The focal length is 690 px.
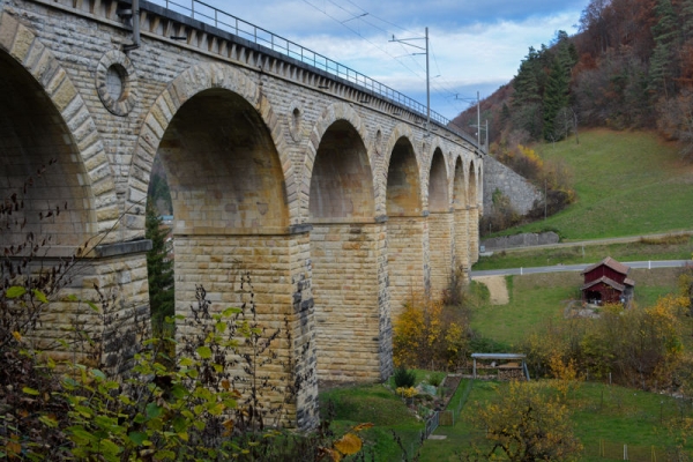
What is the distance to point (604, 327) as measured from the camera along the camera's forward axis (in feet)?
86.1

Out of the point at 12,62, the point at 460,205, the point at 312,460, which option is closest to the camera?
the point at 312,460

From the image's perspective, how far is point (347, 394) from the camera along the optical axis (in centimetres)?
1964

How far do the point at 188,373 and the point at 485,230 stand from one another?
5677 centimetres

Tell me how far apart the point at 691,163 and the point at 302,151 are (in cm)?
5587

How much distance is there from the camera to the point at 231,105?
46.7 feet

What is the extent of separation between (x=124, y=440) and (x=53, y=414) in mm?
774

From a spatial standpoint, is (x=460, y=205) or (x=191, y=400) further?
(x=460, y=205)

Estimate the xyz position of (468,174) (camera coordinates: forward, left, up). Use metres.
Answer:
(46.78, -8.30, 3.81)

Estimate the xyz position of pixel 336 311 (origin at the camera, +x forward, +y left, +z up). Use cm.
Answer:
(2195, 31, -256)

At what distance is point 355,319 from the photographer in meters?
21.8

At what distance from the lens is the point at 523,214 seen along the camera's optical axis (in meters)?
59.8

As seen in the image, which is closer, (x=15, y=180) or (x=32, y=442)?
(x=32, y=442)

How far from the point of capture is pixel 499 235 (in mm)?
56156

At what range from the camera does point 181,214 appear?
16.2 metres

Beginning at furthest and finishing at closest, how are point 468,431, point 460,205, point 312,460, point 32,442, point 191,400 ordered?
point 460,205
point 468,431
point 312,460
point 191,400
point 32,442

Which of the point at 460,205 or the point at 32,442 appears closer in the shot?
the point at 32,442

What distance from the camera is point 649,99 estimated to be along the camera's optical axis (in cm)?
7225

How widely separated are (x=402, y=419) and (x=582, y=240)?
3516 centimetres

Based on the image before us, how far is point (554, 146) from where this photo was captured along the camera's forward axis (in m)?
76.8

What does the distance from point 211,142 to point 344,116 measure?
5170 millimetres

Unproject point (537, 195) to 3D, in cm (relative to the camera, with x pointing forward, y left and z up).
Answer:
(6016, -1674, 308)

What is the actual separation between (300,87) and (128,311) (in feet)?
26.5
